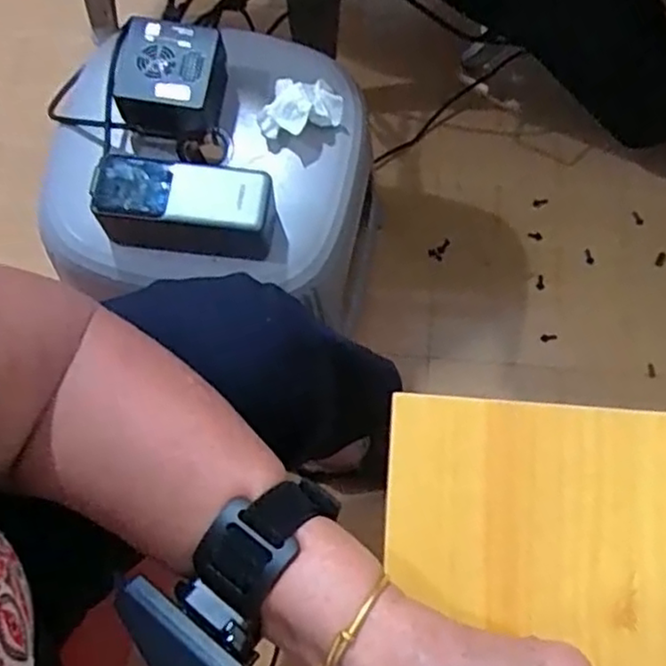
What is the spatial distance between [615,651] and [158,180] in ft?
1.365

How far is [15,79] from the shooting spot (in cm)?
88.1

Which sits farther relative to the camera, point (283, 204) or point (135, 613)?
point (283, 204)

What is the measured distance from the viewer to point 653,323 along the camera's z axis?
32.10 inches

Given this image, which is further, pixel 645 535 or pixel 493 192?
pixel 493 192

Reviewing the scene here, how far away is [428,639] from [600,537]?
10.7 cm

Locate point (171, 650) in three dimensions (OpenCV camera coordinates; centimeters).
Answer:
(-6.3, 12.6, 27.0)

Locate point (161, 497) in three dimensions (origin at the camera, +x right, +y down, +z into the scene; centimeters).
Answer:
(-6.9, 6.7, 28.1)

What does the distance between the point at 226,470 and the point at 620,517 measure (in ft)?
0.588

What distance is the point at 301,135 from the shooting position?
0.570 m

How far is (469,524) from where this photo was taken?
12.02 inches

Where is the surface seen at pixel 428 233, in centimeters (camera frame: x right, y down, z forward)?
(12.4, -12.7, 87.7)

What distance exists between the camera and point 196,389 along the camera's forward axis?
30.0 cm

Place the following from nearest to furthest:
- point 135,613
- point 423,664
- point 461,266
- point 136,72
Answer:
point 423,664 → point 135,613 → point 136,72 → point 461,266

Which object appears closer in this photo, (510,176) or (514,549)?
(514,549)

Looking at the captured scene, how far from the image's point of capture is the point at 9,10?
2.933 feet

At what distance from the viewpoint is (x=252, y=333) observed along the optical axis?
460 mm

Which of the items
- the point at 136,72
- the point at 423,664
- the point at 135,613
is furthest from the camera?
the point at 136,72

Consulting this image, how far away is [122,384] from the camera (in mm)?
294

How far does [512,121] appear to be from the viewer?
0.943m

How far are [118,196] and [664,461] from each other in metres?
0.400

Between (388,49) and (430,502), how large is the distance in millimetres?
817

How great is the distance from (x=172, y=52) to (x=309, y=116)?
0.373ft
